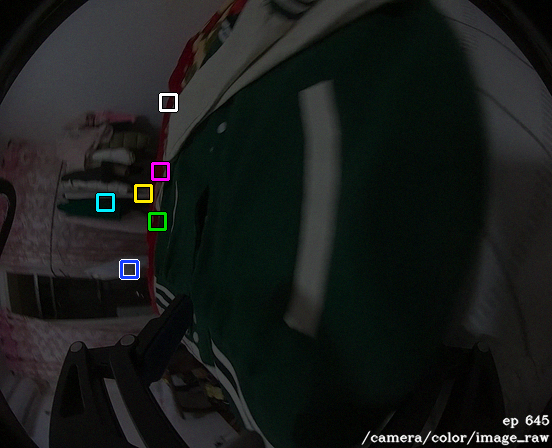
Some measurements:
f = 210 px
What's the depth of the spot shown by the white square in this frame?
69.0 cm.
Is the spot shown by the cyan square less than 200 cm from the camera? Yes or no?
Yes.
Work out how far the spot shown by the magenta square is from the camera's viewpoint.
62.0 cm.
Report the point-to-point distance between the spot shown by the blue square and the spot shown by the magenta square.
105.2 cm.
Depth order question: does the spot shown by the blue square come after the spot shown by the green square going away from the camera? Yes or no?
Yes.
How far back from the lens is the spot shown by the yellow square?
121.0 cm.
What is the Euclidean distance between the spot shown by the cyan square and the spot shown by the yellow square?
29.4 cm.
